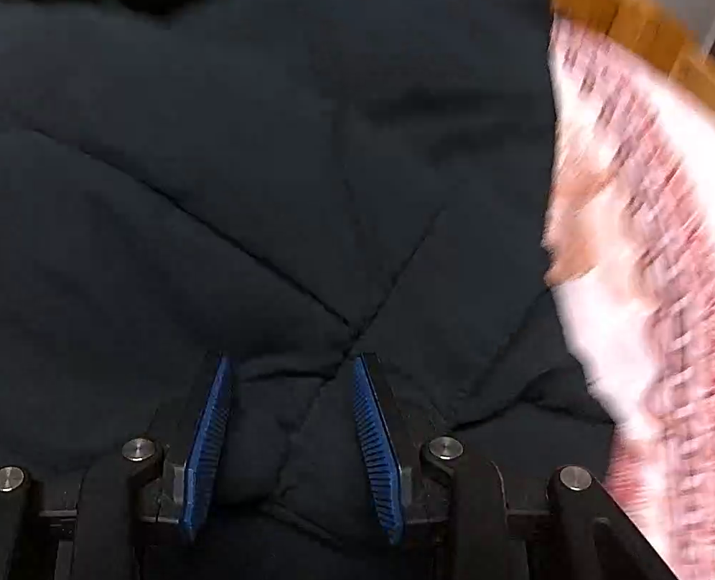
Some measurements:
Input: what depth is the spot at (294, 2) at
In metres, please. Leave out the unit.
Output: 0.184
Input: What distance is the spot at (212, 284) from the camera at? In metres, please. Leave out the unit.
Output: 0.134
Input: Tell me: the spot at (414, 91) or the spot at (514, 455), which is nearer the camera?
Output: spot at (514, 455)
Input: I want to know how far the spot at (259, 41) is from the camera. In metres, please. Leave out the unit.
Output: 0.177
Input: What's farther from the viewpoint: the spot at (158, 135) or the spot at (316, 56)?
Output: spot at (316, 56)
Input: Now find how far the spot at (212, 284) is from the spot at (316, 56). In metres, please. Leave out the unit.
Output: 0.118
